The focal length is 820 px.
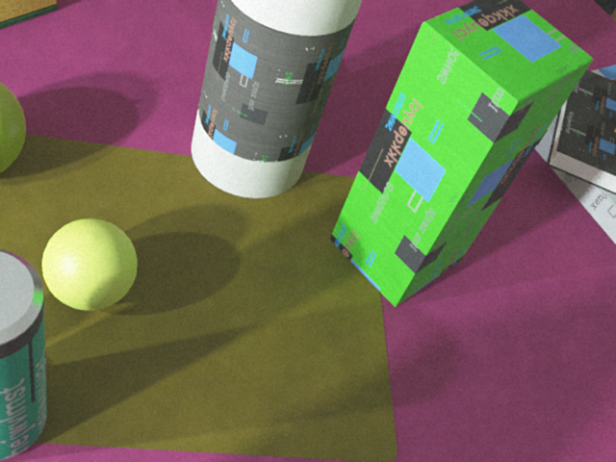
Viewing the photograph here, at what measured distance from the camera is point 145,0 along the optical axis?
71.5cm

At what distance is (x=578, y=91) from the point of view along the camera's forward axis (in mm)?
711

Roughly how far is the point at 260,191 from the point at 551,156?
0.249 metres

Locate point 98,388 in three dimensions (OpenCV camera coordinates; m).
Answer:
(-0.125, 0.094, 0.488)

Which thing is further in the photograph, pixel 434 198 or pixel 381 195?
pixel 381 195

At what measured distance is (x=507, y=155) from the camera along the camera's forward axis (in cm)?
48.7

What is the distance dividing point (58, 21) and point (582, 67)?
1.400 feet

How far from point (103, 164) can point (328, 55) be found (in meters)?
0.191

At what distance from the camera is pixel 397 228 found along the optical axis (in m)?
0.537

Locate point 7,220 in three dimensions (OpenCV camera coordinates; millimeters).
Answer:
(-201, -7, 544)

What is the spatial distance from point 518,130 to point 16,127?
31.7 cm

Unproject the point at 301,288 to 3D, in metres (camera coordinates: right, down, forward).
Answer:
(-0.004, 0.040, 0.568)

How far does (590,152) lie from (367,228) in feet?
0.736

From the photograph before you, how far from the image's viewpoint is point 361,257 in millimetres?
580

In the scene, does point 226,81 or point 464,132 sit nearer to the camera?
point 464,132

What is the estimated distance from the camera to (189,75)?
0.671 m

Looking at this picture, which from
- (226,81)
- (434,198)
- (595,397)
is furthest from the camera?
(595,397)

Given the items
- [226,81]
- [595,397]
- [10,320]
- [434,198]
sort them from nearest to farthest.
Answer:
[10,320], [434,198], [226,81], [595,397]

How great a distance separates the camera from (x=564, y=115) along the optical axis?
68.5 cm

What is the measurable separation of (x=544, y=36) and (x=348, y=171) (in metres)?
0.219

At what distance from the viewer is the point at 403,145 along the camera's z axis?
19.63 inches

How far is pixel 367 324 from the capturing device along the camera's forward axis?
0.562 metres
